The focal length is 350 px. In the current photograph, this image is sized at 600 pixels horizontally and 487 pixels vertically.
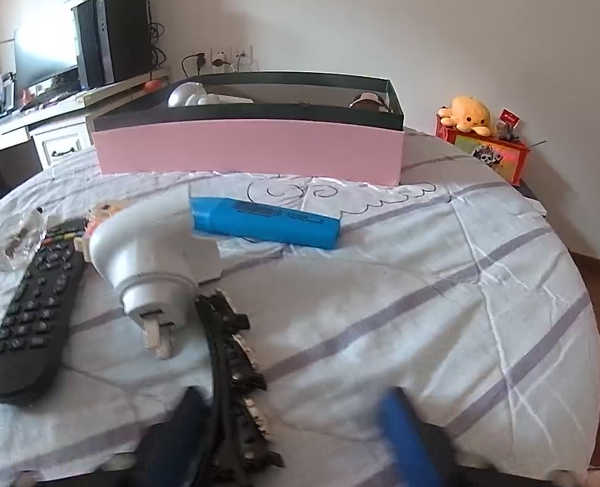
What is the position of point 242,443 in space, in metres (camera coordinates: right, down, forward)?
(-0.017, 0.059, 0.091)

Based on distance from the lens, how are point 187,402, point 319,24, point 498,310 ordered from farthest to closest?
point 319,24
point 498,310
point 187,402

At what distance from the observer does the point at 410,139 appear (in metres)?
0.370

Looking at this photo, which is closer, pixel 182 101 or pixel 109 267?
pixel 109 267

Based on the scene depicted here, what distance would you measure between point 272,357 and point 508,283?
0.136 m

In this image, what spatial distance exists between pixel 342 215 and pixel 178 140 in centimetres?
16.1

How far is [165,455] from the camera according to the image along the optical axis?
6.9 cm

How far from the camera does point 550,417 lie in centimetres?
10.0

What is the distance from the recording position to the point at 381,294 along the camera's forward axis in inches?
6.26

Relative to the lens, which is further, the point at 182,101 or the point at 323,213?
the point at 182,101

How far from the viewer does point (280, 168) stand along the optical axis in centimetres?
28.0

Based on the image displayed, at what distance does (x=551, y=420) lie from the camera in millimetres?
99

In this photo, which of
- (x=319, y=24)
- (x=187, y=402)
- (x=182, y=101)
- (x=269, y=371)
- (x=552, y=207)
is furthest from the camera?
(x=552, y=207)

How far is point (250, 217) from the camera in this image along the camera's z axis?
0.648 ft

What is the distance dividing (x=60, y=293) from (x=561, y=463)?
0.780 ft

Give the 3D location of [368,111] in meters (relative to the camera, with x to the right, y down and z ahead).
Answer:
(0.051, -0.100, 0.245)

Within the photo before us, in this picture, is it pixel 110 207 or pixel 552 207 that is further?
pixel 552 207

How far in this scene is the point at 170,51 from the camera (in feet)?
4.154

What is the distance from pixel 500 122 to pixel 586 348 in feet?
4.343

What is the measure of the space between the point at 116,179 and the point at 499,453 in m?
0.340

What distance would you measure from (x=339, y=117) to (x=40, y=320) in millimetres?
232

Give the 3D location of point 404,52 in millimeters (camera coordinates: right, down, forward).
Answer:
(390, -743, 1139)

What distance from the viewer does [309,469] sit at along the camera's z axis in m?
0.090
